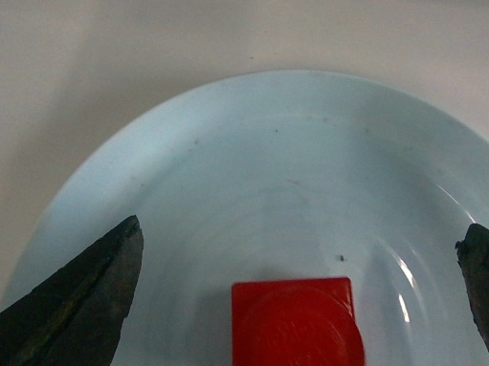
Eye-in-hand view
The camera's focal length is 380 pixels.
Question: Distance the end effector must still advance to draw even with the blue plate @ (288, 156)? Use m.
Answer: 0.049 m.

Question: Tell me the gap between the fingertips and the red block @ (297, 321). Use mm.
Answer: 26 mm.

